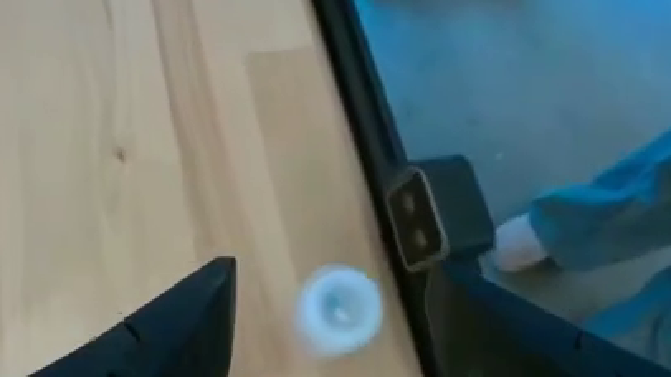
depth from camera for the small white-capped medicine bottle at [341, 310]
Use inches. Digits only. 8.3
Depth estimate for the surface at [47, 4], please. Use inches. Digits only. 11.9
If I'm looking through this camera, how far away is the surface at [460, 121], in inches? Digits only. 49.6
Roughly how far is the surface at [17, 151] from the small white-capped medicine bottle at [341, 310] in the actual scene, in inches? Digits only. 7.5
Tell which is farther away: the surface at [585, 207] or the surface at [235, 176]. surface at [585, 207]
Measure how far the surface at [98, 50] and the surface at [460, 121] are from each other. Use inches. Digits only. 41.5
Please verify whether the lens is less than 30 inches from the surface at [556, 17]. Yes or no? No.
